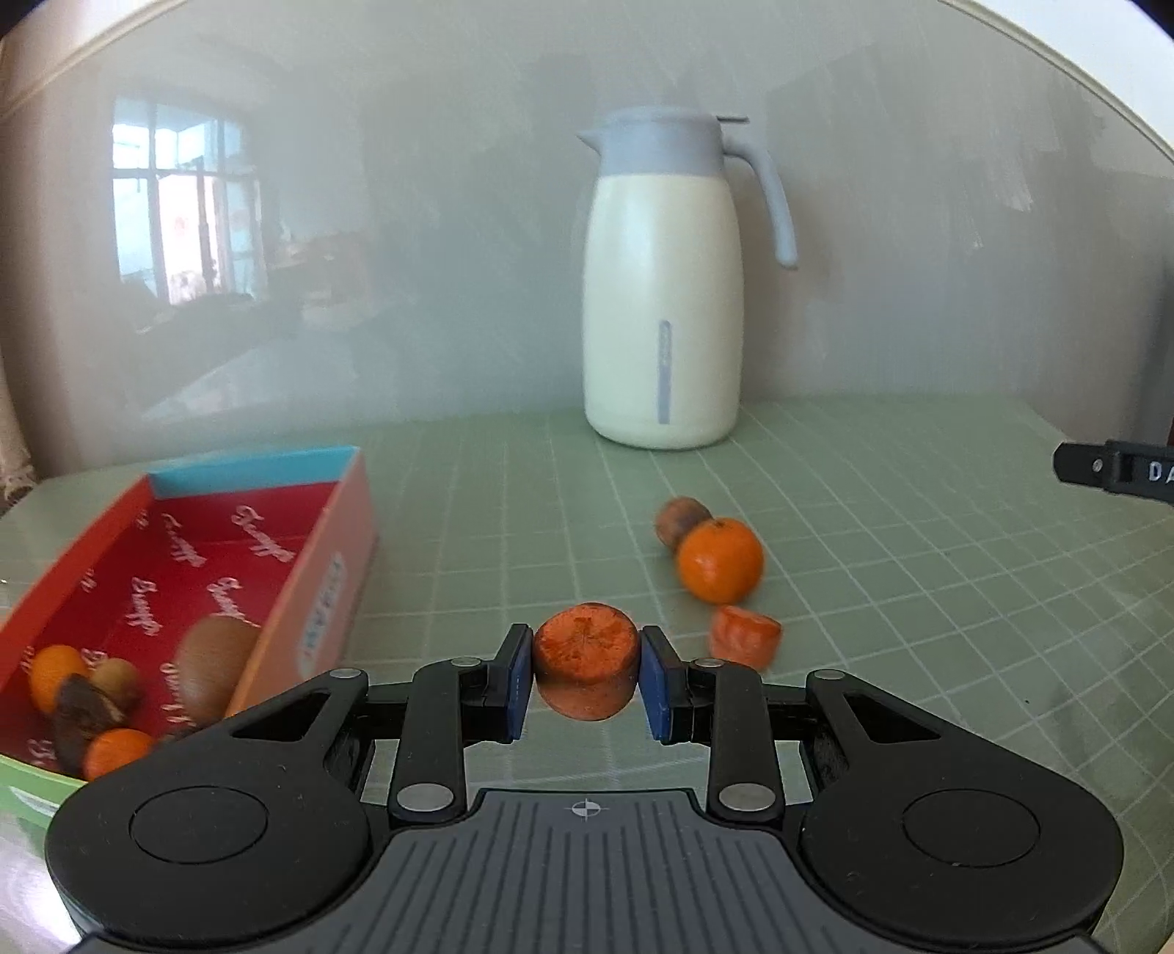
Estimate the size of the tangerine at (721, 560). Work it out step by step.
Physical size ≈ 4.1 cm
Edge pixels: (691, 591), (752, 530)
Apparent size = √((752 − 691)² + (591 − 530)²) = 86 px
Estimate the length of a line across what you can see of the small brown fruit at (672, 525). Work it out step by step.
Physical size ≈ 2.9 cm
Edge pixels: (658, 539), (698, 501)
Apparent size = √((698 − 658)² + (539 − 501)²) = 55 px
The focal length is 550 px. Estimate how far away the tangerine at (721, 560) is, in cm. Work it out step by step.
Distance from the camera = focal length × physical size ÷ apparent size = 550 × 4.1 ÷ 86 = 26.2 cm
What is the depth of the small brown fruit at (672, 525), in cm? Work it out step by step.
Distance from the camera = focal length × physical size ÷ apparent size = 550 × 2.9 ÷ 55 = 29.0 cm
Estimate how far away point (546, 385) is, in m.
0.516
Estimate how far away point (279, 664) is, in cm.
16.5
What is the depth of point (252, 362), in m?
0.466
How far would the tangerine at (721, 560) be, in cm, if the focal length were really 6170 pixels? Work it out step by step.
Distance from the camera = focal length × physical size ÷ apparent size = 6170 × 4.1 ÷ 86 = 294.2 cm
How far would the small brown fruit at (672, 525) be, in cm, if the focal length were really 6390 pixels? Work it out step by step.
Distance from the camera = focal length × physical size ÷ apparent size = 6390 × 2.9 ÷ 55 = 336.9 cm
